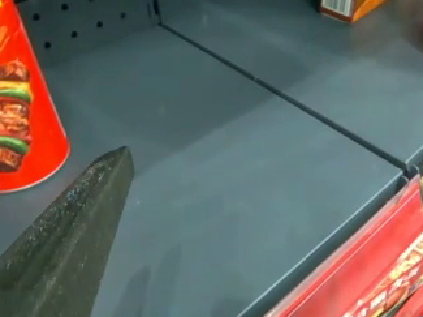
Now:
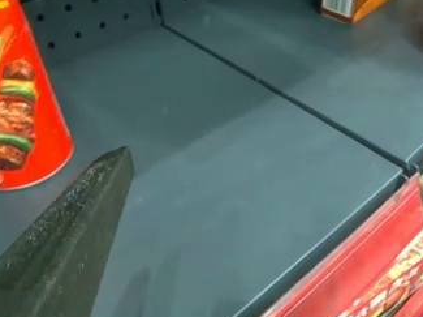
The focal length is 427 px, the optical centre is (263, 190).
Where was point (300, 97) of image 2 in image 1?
[298, 97]
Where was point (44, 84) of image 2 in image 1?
[40, 85]
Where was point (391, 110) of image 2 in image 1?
[391, 110]
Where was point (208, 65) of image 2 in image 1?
[207, 65]
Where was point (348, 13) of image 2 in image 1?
[347, 12]
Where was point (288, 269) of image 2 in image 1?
[287, 272]
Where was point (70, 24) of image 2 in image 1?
[66, 23]
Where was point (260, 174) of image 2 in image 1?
[259, 175]
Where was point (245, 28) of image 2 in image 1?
[243, 27]
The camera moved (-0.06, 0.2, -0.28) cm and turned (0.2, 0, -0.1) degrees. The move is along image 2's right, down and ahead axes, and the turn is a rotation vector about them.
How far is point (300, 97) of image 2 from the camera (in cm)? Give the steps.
Same point in image 1: (298, 97)
Lens distortion: small
Without the rotation = (298, 97) rotated by (-0.2, 0, 0.1) degrees = (298, 99)
Shift in x = 298 - 300 = -2 px, too small to triangulate
Depth by eye ≈ 32.4 cm
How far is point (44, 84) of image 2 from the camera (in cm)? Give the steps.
Same point in image 1: (40, 85)
Lens distortion: small
Without the rotation = (40, 85) rotated by (-0.2, 0, 0.1) degrees = (40, 86)
Shift in x = 40 - 44 = -4 px, too small to triangulate
Depth by eye ≈ 24.7 cm
